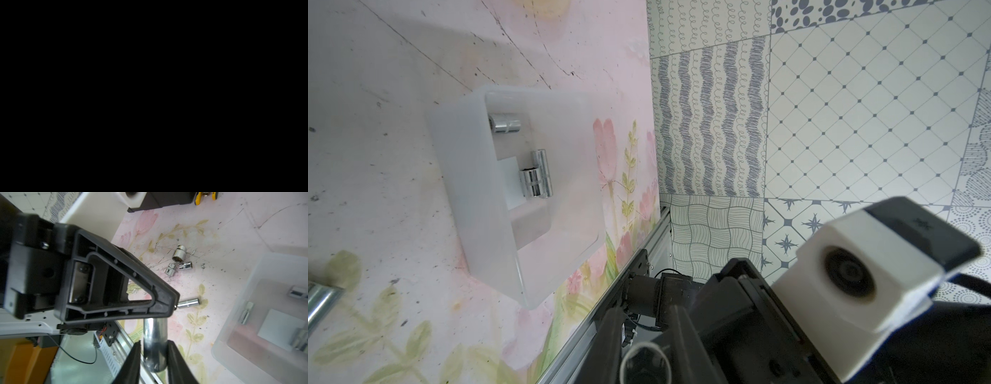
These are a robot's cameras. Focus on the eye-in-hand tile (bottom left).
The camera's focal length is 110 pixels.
**To have my jaws aim straight at the long chrome socket located at (x=154, y=335), which way in my camera view: up or down? Reply in plain English.**
In my own camera frame, to point at the long chrome socket located at (x=154, y=335) I have to go up.

**What's the horizontal offset of the storage box located at (x=241, y=308) from the tool tip in this view? Roughly is fine. Reply in plain English.**
Measured sideways from the fingers, the position of the storage box located at (x=241, y=308) is 0.16 m right.

**How far should the end effector advance along its axis to be level with the storage box located at (x=241, y=308)? Roughly is fine. Reply in plain English.**
The storage box located at (x=241, y=308) lies ahead of the gripper tips, along the gripper axis, by 0.09 m.

